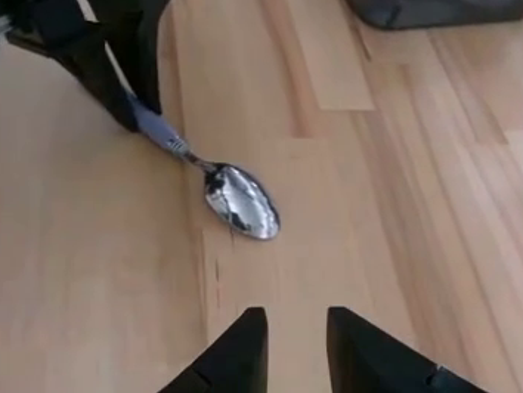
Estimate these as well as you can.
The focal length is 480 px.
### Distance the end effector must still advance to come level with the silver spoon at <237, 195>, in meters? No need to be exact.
0.17 m

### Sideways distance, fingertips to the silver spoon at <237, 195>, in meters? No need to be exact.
left: 0.02 m

